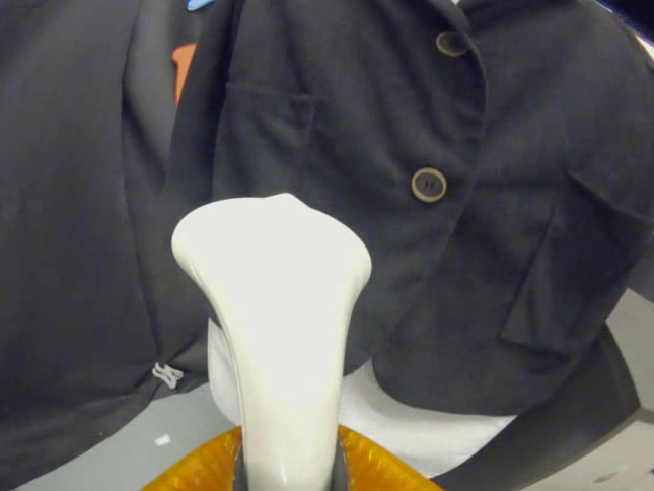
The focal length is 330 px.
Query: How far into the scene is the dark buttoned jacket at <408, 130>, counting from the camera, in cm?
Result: 17.2 cm
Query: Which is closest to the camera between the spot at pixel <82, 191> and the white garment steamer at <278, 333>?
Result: The white garment steamer at <278, 333>
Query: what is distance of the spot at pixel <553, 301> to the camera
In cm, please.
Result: 18.7 cm
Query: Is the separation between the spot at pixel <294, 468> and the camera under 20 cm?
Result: Yep
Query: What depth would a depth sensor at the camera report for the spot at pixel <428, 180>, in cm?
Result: 18.0 cm
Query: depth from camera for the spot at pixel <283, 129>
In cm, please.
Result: 19.6 cm
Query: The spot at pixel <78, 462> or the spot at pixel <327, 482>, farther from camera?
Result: The spot at pixel <78, 462>
